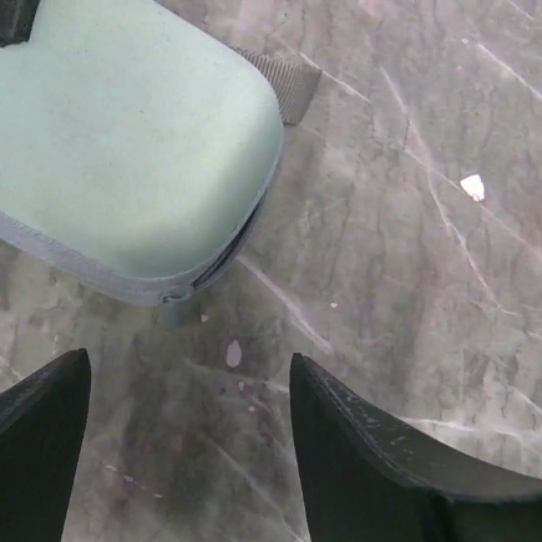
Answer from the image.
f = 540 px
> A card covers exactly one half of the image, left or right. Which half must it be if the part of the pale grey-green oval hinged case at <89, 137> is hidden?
left
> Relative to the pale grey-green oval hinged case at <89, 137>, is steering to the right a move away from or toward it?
away from
